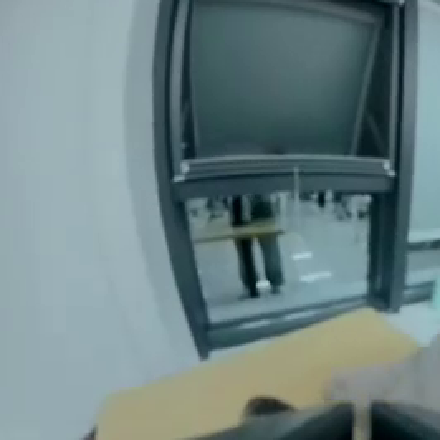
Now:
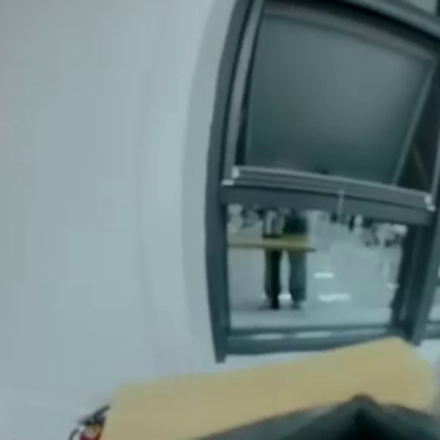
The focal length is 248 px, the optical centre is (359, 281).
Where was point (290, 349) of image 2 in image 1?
[272, 334]
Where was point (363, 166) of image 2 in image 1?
[318, 140]
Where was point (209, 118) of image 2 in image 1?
[150, 117]
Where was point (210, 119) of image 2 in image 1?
[153, 118]
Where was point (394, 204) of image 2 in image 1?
[353, 174]
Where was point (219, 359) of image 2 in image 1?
[203, 356]
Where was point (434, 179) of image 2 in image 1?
[390, 144]
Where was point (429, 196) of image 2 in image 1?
[387, 161]
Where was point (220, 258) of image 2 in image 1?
[187, 256]
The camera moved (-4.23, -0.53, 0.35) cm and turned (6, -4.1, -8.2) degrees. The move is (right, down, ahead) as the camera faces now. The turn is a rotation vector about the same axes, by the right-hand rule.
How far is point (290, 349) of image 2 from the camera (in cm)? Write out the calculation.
Match in image 1: (272, 334)
Lens distortion: small
With the camera's turn undone = (272, 334) rotated by (-6, 4.1, 8.2) degrees = (281, 348)
Parallax in x = 281 - 290 = -9 px, too small to triangulate
Depth by eye ≈ 100.8 cm
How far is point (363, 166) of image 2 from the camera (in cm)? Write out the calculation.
Match in image 1: (318, 140)
Lens distortion: too large to triangulate
Depth by eye ≈ 108.9 cm
